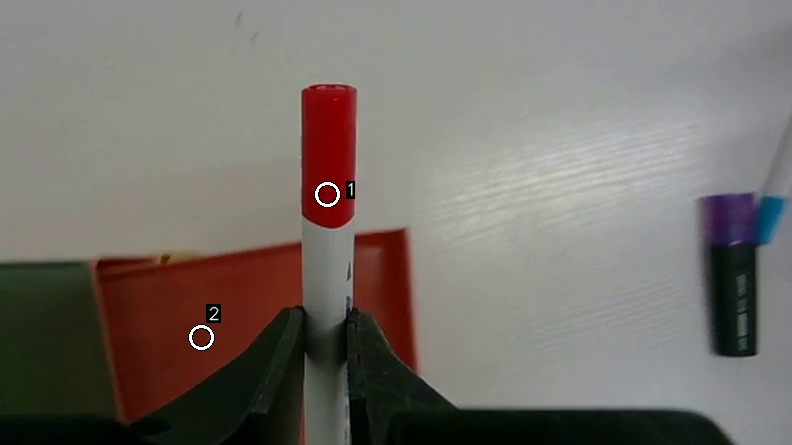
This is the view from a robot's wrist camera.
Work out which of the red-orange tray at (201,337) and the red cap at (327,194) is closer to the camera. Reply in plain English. Comparing how far the red-orange tray at (201,337) and the red cap at (327,194) are from the camera, the nearer is the red cap.
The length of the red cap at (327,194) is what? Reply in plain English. Measured along its longest side, the red cap at (327,194) is about 3.2 cm.
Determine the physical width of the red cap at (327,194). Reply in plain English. The estimated width of the red cap at (327,194) is 1.2 cm.
